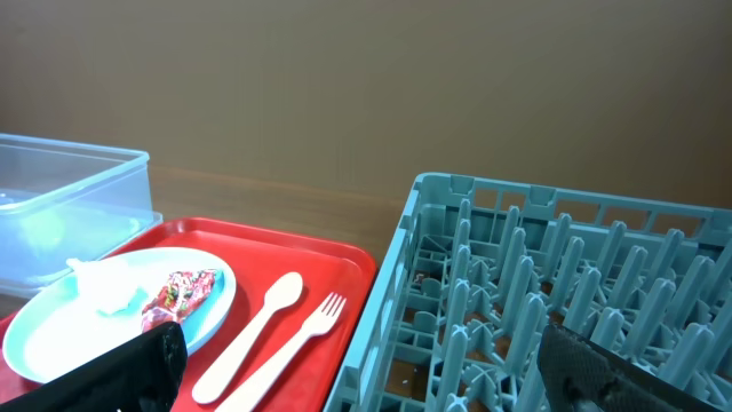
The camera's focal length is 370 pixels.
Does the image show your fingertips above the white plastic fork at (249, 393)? Yes.
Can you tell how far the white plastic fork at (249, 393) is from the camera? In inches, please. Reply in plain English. The photo places the white plastic fork at (249, 393) at a depth of 10.9 in.
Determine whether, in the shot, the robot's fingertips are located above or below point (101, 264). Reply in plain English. The robot's fingertips appear below point (101, 264) in the shot.
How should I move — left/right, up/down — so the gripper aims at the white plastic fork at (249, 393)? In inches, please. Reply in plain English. The horizontal and vertical correction to target the white plastic fork at (249, 393) is 3.4 in left and 6.8 in down.
